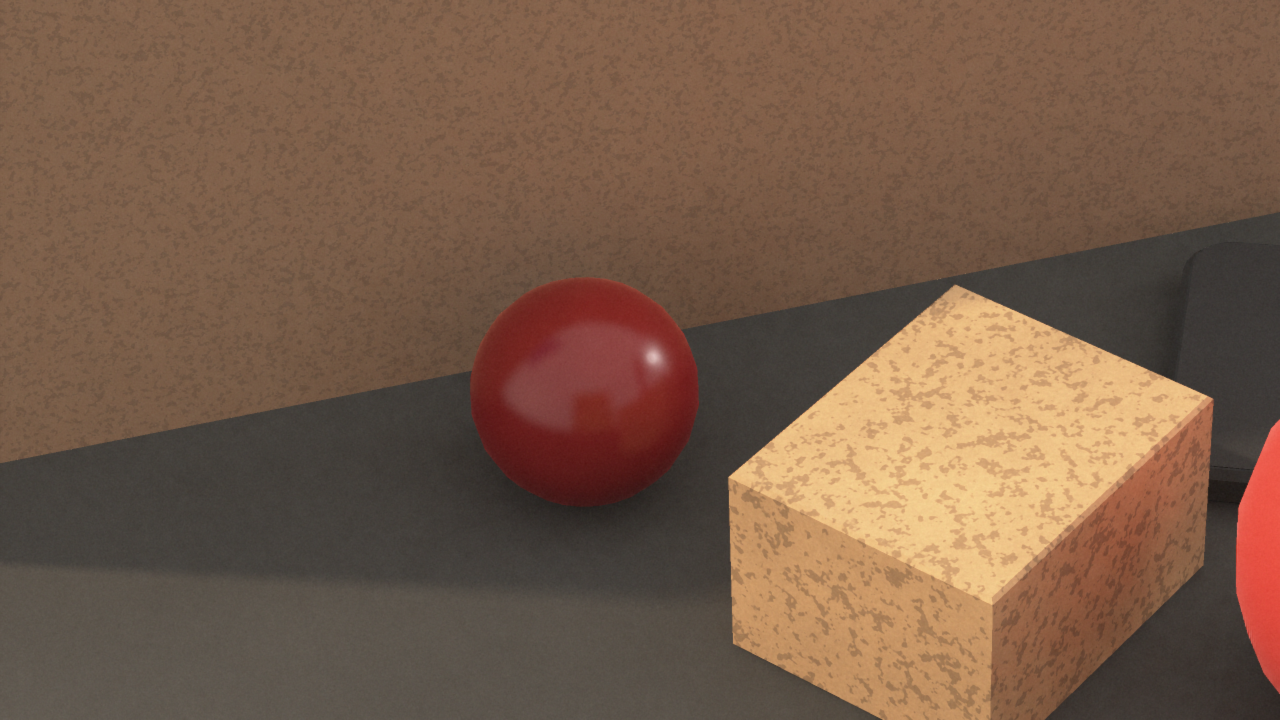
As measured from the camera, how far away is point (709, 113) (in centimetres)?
83.7

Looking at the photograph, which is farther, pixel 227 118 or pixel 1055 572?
pixel 227 118

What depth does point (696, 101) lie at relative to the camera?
83.5cm

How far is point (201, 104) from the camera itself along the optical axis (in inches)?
31.69

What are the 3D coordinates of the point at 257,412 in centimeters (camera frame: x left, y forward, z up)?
(7.4, 85.2, -1.0)

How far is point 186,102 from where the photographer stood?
0.804 m

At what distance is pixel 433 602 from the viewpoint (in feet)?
2.648

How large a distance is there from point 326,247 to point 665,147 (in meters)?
0.068

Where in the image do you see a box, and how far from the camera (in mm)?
[969, 518], 758 mm

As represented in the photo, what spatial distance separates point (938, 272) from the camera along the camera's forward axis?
877 mm

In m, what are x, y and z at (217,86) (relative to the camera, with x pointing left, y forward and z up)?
(0.077, 0.804, 0.050)

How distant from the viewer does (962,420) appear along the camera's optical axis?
30.65 inches

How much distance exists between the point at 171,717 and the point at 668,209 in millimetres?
144

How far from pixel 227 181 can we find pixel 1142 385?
0.571 ft

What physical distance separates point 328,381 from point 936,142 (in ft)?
0.418

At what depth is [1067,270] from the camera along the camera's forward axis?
0.878 m

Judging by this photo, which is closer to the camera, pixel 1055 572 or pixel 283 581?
pixel 1055 572
